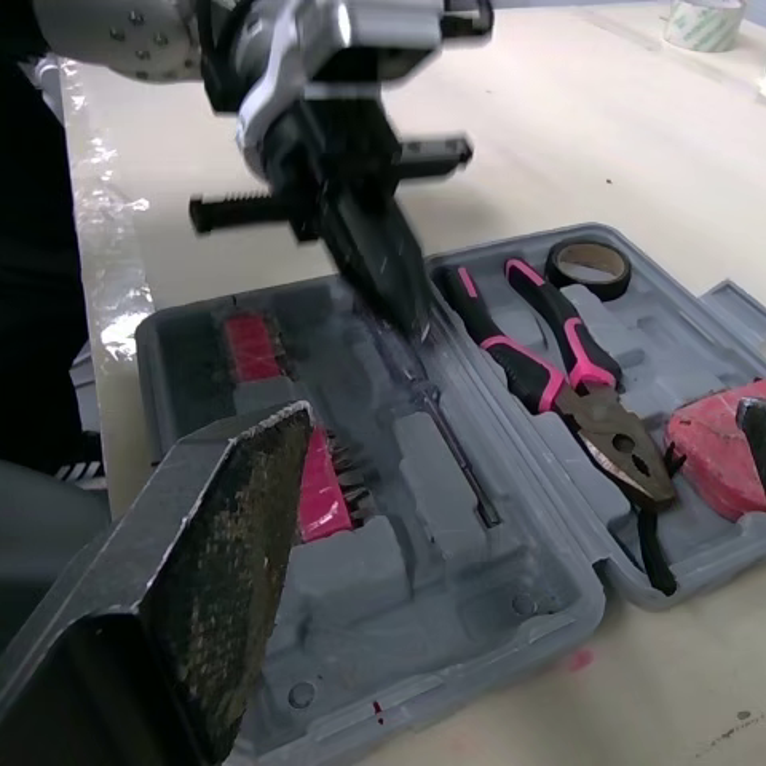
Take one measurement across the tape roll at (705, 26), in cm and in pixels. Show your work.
Physical size ≈ 7.2 cm
Edges: (666, 26), (738, 26)
Apparent size = 738 - 666 = 72 px
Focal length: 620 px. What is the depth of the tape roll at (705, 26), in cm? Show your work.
Distance = focal length · physical size / apparent size = 620 · 7.2 / 72 = 62.0 cm
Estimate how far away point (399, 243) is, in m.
0.253
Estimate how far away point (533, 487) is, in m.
0.215
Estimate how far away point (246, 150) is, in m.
0.263
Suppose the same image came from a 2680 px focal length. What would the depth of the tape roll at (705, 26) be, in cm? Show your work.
Distance = focal length · physical size / apparent size = 2680 · 7.2 / 72 = 268.0 cm
